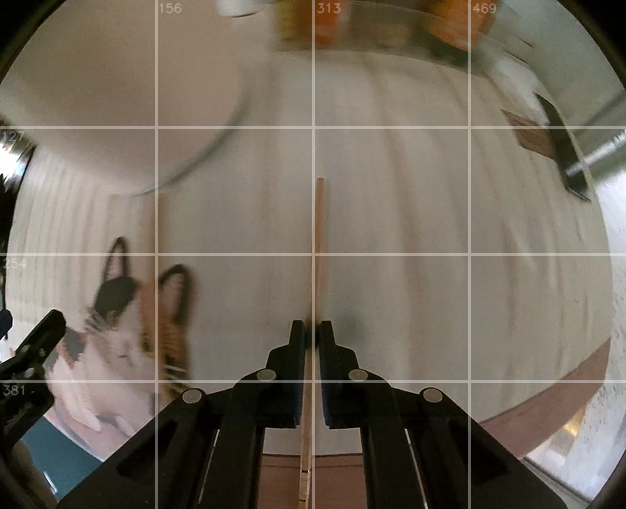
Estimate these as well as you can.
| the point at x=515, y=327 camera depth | 16 cm |
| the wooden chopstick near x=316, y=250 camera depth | 17 cm |
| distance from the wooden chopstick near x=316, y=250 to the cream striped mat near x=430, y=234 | 9 cm |
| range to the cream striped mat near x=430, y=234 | 17 cm |
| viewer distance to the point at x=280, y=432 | 15 cm |
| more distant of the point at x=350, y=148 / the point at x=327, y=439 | the point at x=350, y=148 |
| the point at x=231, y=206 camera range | 17 cm |
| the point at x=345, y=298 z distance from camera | 17 cm |
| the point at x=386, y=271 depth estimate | 17 cm |
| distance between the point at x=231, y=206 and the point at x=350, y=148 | 11 cm |
